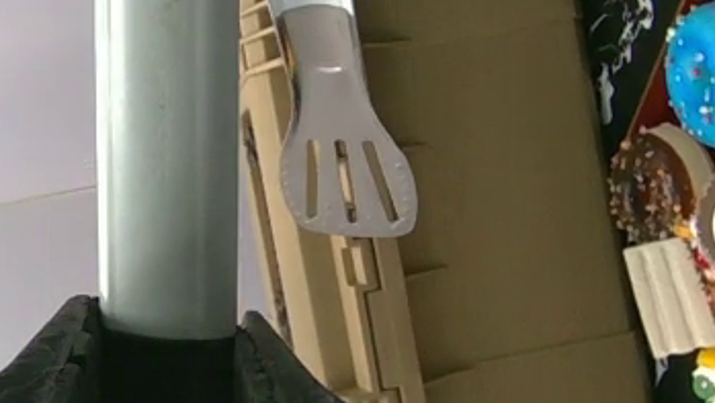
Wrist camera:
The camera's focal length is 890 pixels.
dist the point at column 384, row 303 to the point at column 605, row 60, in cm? 20.8 cm
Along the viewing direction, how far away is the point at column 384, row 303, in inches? 20.8 in
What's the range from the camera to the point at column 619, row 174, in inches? 21.0 in
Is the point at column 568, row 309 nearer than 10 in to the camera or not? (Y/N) N
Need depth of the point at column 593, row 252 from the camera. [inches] 23.1 in
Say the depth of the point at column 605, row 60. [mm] 587 mm
